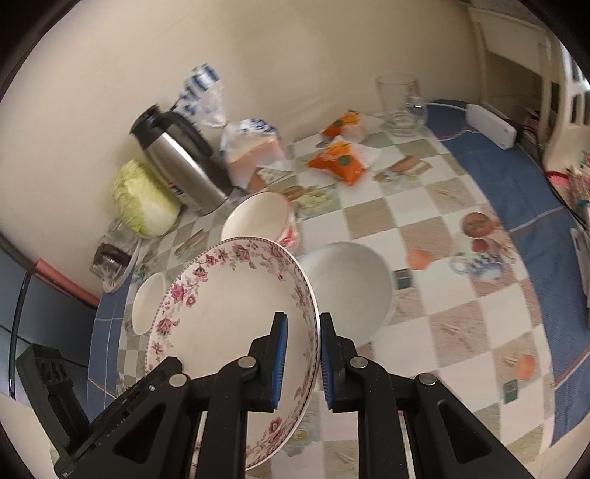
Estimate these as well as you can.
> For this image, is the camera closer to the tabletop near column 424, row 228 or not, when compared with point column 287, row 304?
no
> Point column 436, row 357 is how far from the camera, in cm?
around 19.2 centimetres
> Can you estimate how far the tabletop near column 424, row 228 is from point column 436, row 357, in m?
around 0.164 metres
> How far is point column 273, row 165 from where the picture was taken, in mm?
around 399 millimetres
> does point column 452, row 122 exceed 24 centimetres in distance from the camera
yes
